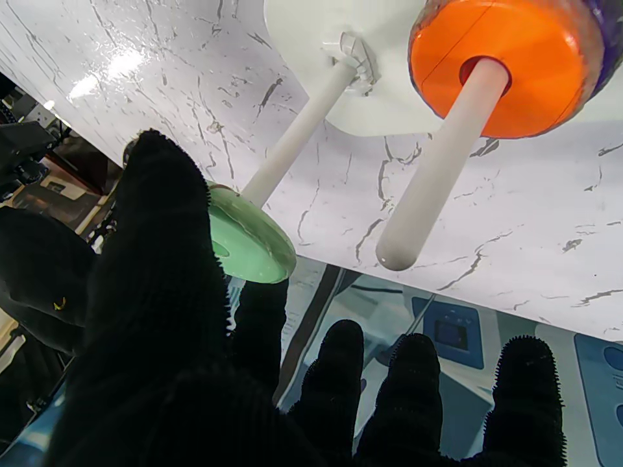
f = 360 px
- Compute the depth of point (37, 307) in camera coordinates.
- 19.2 centimetres.
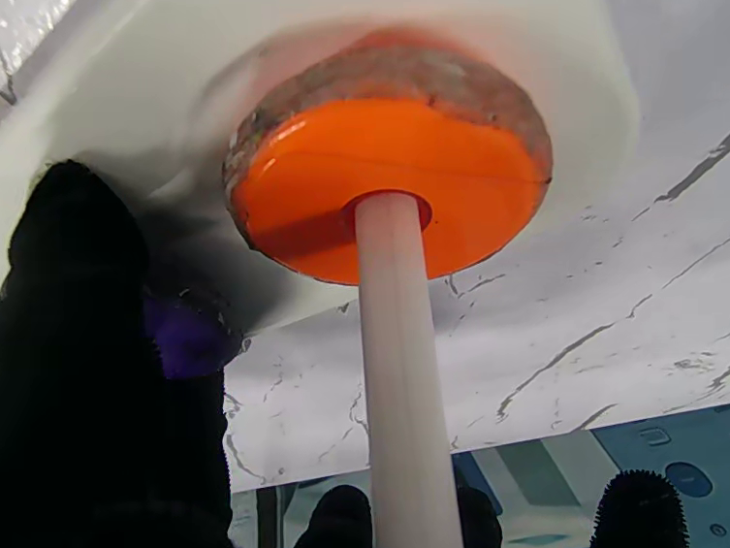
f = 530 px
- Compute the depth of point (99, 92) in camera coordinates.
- 8.3 centimetres.
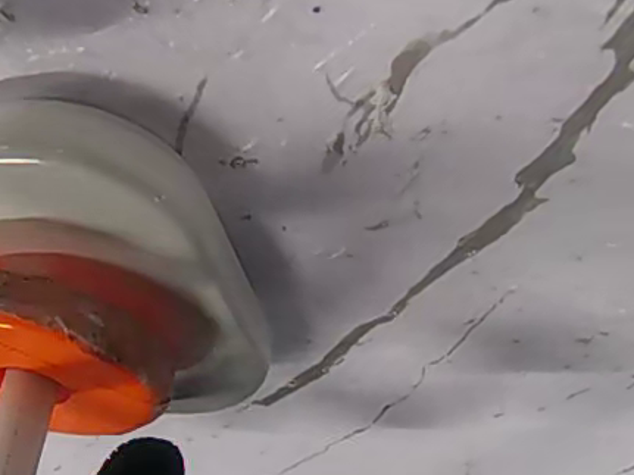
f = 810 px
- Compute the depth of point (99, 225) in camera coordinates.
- 12.3 centimetres.
